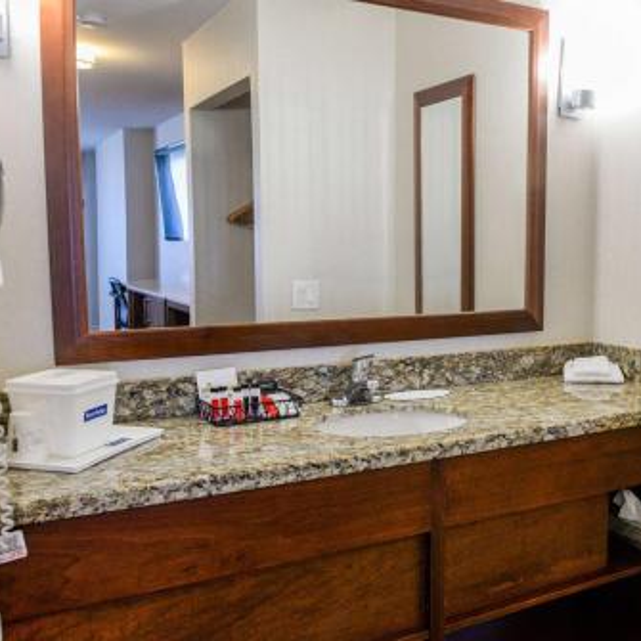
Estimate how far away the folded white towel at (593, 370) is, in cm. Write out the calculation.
Edges: (562, 369), (621, 369)
Actual size ≈ 17.8 cm
Size in the image = 621 − 562 = 59 px
Focal length ≈ 690 px
Distance = focal length × actual size / size in the image = 690 × 17.8 / 59 = 208.2 cm
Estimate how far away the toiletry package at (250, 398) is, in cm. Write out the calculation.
Edges: (196, 407), (301, 398)
Actual size ≈ 24.9 cm
Size in the image = √((301 − 196)² + (407 − 398)²) = 105 px
Distance = focal length × actual size / size in the image = 690 × 24.9 / 105 = 163.6 cm
